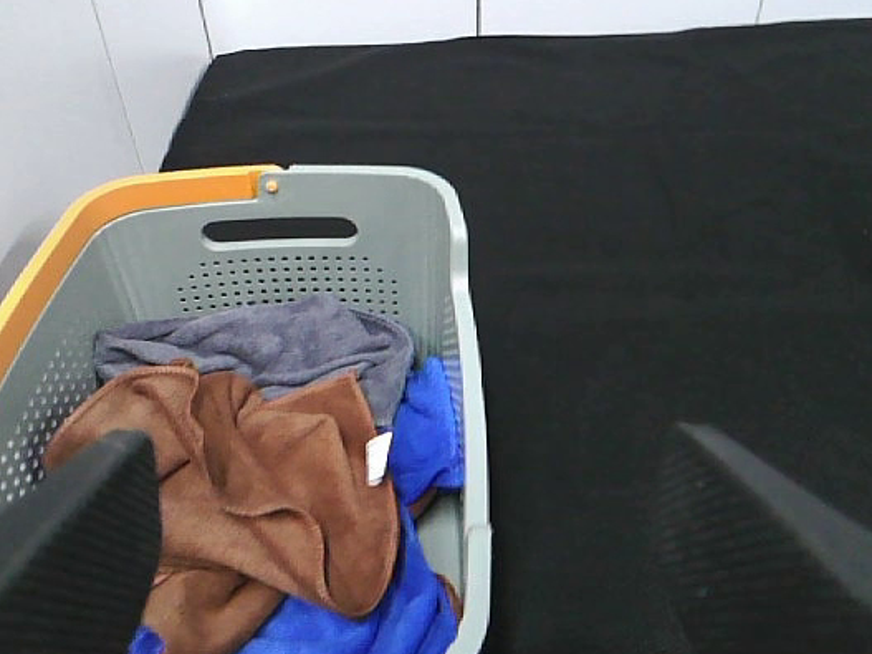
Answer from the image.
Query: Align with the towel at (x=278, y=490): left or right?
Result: Looks like left.
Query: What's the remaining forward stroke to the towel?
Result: Around 29.9cm to go.
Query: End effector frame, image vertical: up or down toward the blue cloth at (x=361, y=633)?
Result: Go down to aim at the blue cloth.
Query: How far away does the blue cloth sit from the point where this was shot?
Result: That's 43.7cm.
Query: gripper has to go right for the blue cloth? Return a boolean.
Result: False
